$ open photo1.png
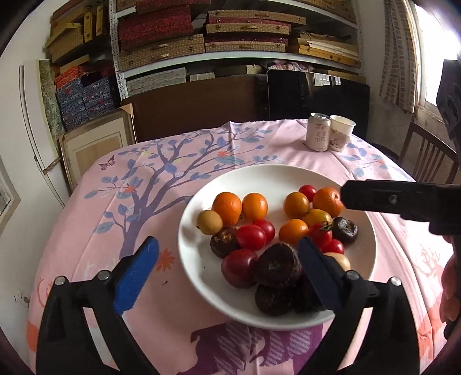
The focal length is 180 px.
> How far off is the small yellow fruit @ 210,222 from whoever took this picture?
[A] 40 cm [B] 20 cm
B
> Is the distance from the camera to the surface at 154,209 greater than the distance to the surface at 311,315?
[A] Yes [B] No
A
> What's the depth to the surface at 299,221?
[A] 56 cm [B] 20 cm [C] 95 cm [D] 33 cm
B
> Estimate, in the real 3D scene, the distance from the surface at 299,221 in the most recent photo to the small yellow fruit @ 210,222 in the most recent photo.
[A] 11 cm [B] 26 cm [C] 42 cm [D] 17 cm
A
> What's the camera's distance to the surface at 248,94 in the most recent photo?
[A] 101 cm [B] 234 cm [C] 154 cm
A
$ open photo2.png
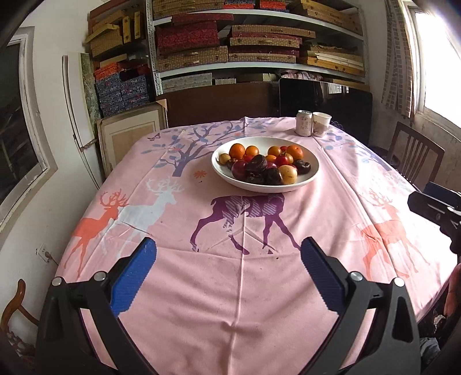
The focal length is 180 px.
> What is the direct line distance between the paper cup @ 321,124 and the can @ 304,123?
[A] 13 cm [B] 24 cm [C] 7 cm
C
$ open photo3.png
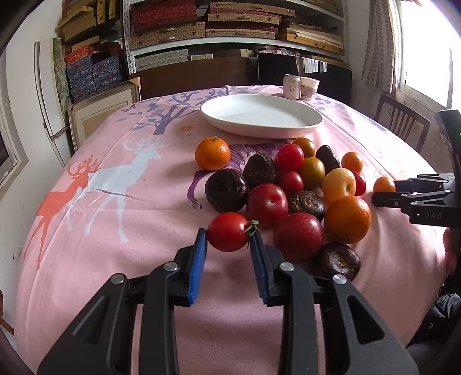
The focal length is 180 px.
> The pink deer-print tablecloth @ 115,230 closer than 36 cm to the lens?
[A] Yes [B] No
A
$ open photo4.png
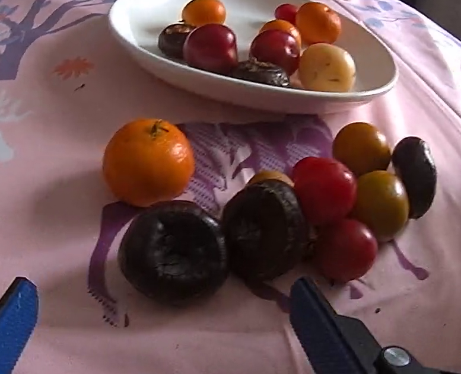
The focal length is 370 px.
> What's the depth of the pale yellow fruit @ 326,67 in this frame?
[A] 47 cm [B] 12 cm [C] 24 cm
C
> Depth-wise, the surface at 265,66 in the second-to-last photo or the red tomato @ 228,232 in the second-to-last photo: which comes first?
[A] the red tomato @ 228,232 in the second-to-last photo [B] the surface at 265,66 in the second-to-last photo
A
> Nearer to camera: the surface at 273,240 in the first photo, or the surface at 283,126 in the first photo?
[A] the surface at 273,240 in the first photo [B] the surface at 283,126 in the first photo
A
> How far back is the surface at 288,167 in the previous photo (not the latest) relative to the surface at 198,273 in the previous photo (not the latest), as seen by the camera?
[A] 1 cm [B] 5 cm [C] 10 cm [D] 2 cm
C
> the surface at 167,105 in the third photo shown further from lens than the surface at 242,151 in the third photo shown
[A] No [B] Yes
B
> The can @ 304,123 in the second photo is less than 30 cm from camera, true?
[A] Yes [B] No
B
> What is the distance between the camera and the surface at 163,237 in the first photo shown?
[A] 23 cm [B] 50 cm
A
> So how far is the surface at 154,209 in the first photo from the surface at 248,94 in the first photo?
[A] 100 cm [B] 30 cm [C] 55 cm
A
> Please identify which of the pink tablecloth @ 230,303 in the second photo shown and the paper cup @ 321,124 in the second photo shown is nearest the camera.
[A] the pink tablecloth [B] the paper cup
A
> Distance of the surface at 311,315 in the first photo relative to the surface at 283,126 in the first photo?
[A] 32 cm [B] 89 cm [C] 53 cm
C
